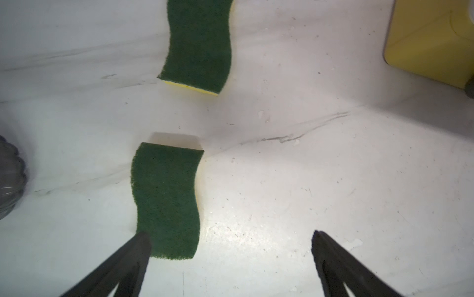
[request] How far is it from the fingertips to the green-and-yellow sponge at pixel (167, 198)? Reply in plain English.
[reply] The distance separating the green-and-yellow sponge at pixel (167, 198) from the fingertips is 10.4 cm.
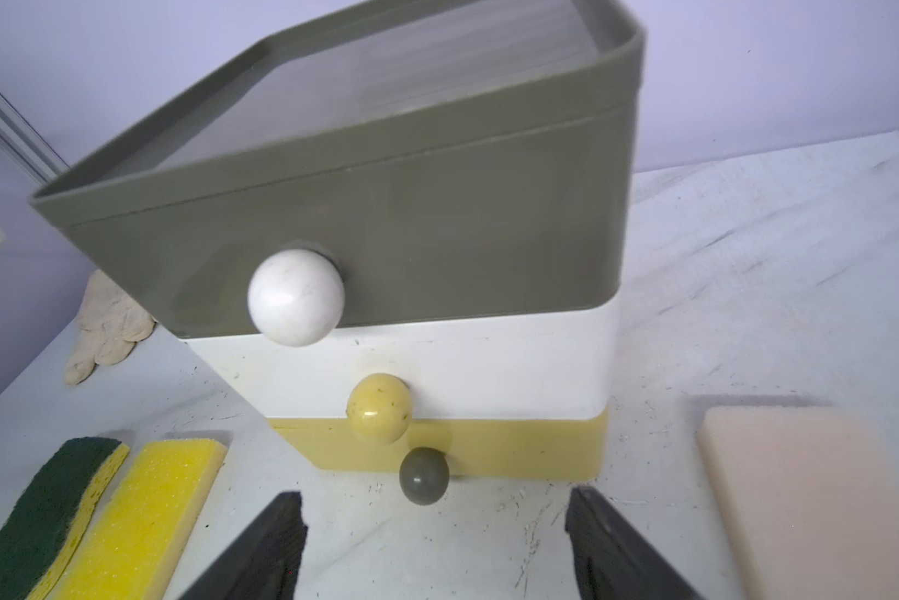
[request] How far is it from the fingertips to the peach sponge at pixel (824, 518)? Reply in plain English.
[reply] The distance separating the peach sponge at pixel (824, 518) from the fingertips is 20.9 cm.
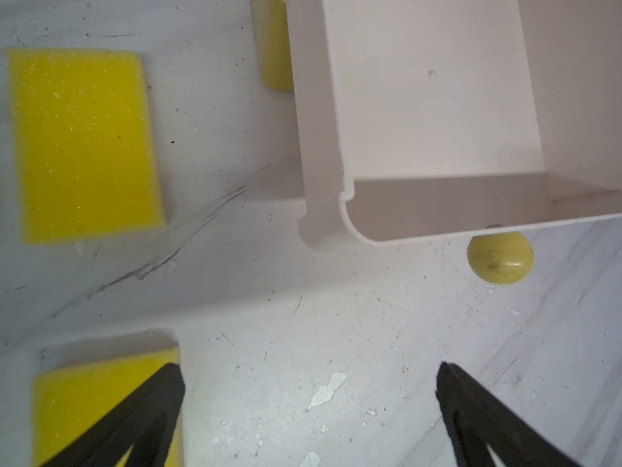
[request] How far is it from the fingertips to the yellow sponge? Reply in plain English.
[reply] The distance separating the yellow sponge from the fingertips is 18.7 cm.
